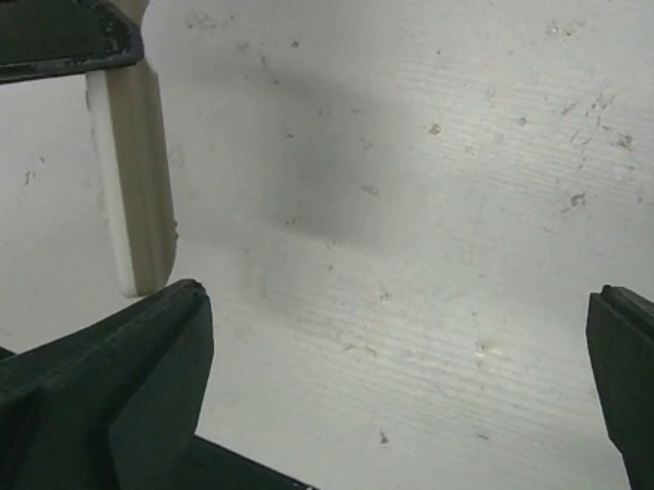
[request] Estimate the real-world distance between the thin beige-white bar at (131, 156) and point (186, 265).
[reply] 15.9 cm
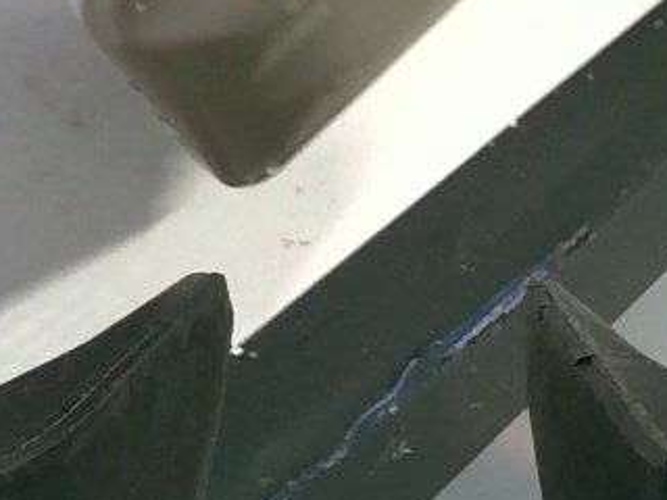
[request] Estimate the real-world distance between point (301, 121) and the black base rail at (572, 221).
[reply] 14.3 cm
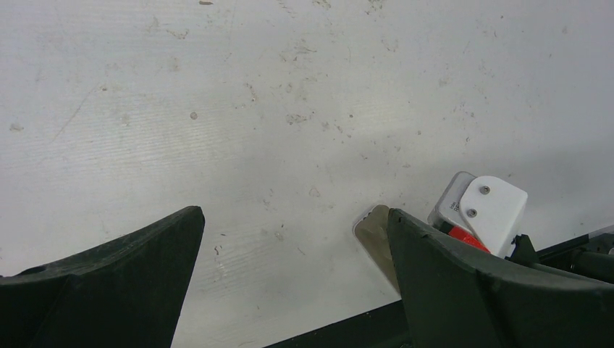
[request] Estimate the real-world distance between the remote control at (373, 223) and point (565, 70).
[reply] 41.1 cm
